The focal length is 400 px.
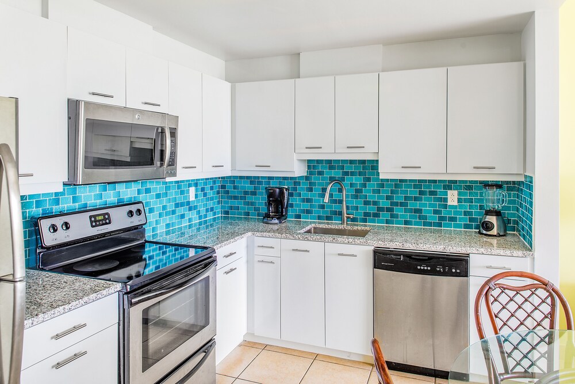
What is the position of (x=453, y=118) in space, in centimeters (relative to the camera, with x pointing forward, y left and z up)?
(287, -119, 53)

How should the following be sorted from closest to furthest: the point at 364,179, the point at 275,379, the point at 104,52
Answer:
1. the point at 104,52
2. the point at 275,379
3. the point at 364,179

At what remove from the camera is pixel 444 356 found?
2635mm

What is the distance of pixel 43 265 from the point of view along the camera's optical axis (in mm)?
2113

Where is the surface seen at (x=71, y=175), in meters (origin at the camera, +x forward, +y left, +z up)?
(2.03, 1.10, 0.08)

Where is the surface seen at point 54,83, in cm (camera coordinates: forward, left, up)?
(192, 112, 52)

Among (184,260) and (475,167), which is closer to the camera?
(184,260)

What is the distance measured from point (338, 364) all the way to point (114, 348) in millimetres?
1673

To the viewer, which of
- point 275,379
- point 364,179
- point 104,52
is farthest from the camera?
point 364,179

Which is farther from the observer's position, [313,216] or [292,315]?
[313,216]

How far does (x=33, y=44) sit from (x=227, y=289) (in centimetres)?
191

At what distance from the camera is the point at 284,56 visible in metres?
3.53

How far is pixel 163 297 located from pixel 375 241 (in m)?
1.46

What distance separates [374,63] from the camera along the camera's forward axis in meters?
3.20

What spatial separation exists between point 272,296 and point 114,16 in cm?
221

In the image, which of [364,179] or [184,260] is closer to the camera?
[184,260]

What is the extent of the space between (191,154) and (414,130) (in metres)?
1.66

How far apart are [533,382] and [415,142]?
184 cm

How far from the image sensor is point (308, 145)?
327 centimetres

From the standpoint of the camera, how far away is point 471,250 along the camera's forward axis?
2561 mm

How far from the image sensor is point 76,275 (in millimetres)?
1967

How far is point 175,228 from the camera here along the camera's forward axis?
3270 mm

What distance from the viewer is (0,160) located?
111cm
